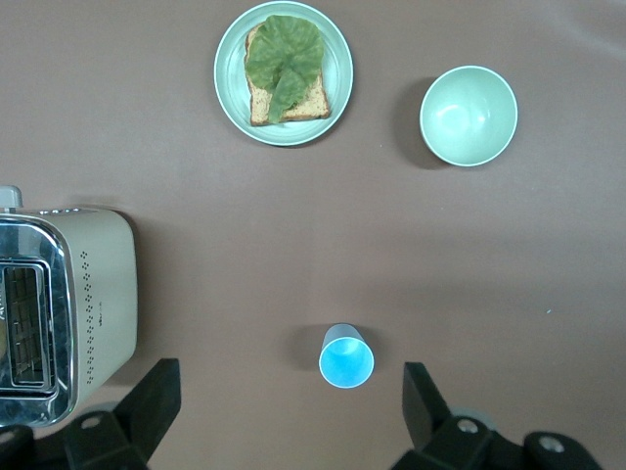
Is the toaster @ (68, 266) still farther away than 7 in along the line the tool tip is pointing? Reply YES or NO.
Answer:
YES
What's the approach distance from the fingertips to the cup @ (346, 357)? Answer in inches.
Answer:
Approx. 16.0 in.
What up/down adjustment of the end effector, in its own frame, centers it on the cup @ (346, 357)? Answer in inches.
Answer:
Move the gripper 6.2 in down.
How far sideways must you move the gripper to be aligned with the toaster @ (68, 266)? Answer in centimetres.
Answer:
That's 26.8 cm left.
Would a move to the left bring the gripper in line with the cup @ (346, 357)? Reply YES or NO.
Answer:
NO
